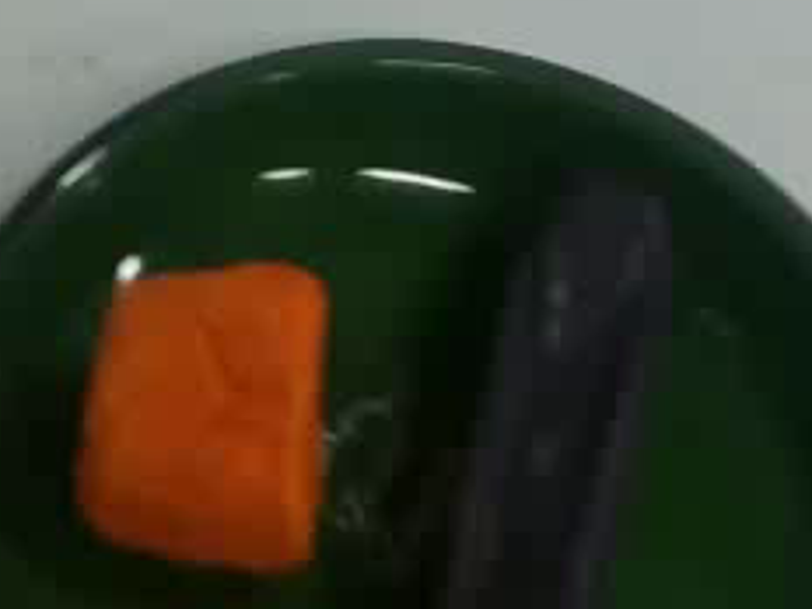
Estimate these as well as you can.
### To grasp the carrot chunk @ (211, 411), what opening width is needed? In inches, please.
2.0 in

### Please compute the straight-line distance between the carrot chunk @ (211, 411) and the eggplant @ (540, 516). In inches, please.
2.8 in

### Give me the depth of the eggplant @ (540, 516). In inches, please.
17.3 in

